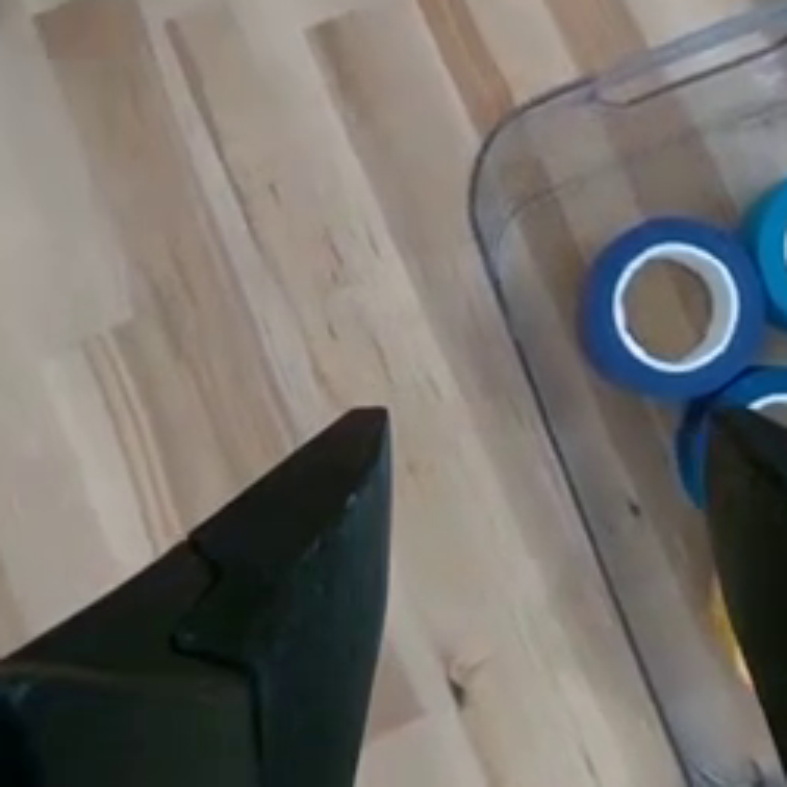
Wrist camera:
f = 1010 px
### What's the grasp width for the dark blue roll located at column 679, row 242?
About 0.062 m

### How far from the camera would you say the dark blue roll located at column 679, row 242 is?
About 0.344 m

